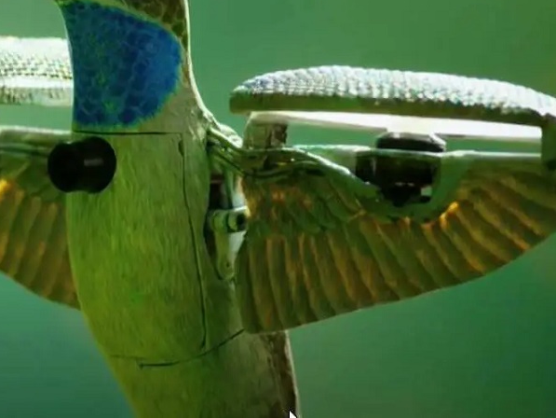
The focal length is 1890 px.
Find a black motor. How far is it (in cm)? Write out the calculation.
Position in the image: (400, 168)
Endpoints: (354, 173), (443, 151)
Apparent size = sqrt((443 - 354)^2 + (173 - 151)^2) = 92 px
True size ≈ 1.5 cm
Distance from the camera = focal length * true size / apparent size = 1890 * 1.5 / 92 = 30.8 cm
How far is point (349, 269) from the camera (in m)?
0.319
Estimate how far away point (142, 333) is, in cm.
32.1
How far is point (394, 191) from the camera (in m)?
0.310
